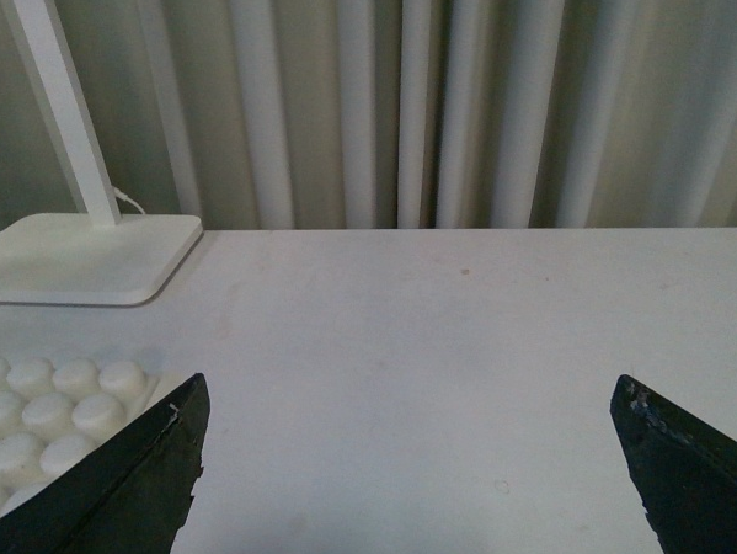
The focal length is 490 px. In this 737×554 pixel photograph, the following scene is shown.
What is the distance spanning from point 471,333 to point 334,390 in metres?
0.13

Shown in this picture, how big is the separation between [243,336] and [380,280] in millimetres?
143

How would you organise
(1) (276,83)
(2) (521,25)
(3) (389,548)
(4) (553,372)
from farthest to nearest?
(1) (276,83), (2) (521,25), (4) (553,372), (3) (389,548)

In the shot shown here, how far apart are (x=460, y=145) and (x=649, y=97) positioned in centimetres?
21.2

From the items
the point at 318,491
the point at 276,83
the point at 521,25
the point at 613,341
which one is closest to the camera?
the point at 318,491

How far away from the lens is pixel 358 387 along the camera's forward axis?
0.35m

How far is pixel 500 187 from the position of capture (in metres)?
0.56

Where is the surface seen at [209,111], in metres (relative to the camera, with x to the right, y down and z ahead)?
(-0.177, -0.185, 0.542)

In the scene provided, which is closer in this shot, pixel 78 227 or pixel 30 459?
pixel 30 459

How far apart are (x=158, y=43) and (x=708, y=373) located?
0.57 metres

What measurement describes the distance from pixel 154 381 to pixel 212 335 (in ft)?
0.21

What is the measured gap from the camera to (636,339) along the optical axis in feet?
1.29

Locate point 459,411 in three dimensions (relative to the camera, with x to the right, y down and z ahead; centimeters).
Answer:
(6.1, 9.0, 32.9)

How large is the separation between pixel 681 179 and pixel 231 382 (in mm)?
555

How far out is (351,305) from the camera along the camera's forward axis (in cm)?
43.3

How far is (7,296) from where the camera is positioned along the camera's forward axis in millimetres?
425

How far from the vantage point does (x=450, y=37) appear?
18.95 inches

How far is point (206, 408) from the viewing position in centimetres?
9.8

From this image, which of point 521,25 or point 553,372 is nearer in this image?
point 553,372

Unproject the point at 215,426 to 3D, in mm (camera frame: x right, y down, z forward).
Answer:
(-100, 97, 317)

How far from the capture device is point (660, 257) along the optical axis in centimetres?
50.9

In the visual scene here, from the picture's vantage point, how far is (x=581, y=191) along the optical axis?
0.55 meters

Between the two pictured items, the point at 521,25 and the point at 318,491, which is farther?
the point at 521,25
